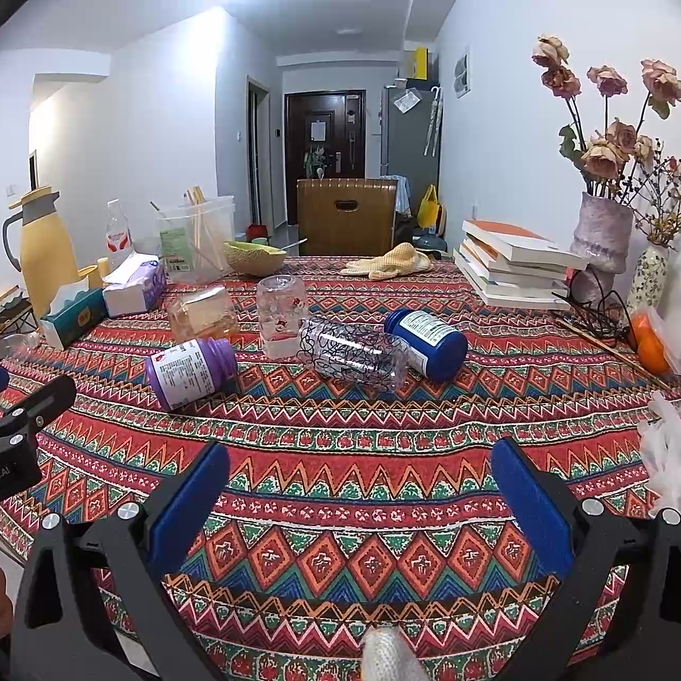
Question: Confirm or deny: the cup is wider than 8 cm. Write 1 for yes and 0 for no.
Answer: 0

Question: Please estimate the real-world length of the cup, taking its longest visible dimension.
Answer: approximately 10.2 cm

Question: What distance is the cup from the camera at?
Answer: approximately 36.3 cm

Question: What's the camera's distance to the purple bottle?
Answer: approximately 29.8 cm

